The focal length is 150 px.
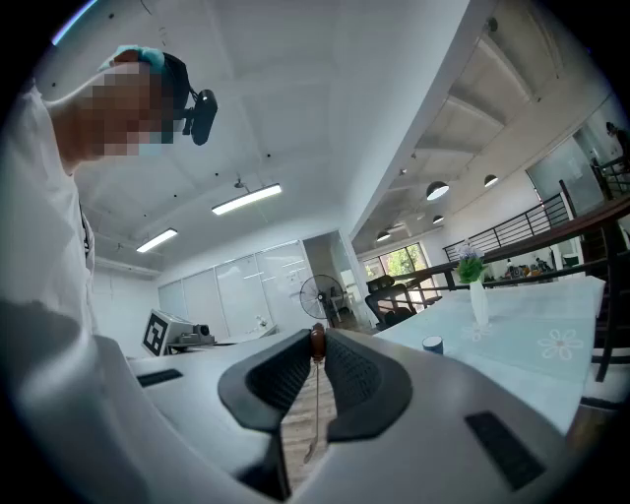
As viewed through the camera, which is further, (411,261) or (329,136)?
(411,261)

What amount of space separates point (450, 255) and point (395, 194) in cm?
364.3

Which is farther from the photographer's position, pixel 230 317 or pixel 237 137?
pixel 230 317

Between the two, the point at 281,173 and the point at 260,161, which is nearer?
the point at 260,161

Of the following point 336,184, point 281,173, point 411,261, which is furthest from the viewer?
point 411,261

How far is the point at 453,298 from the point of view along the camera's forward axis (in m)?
0.838

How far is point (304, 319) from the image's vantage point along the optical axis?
2879 mm

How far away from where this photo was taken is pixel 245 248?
3.231 metres

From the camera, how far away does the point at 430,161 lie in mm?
3252

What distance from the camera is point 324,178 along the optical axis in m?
3.306

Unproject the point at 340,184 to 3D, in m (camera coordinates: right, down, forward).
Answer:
(0.481, -1.476, 2.962)

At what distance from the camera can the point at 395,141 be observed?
114.3 cm

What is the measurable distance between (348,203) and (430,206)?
477.1 cm

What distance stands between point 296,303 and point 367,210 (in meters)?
2.251

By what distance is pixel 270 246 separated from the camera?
323.8 centimetres

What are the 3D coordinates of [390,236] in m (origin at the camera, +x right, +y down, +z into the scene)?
(2.715, -0.640, 5.182)

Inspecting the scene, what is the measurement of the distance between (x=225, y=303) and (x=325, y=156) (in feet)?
12.684

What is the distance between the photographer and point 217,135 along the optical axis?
5.566 feet

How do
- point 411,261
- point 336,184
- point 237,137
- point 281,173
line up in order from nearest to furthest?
1. point 237,137
2. point 281,173
3. point 336,184
4. point 411,261

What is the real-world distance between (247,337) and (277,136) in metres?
3.492

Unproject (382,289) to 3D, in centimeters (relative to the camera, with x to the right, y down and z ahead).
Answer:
(79.6, 44.2, 170.6)

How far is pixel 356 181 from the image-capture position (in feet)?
7.383

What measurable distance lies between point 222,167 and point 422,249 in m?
6.742
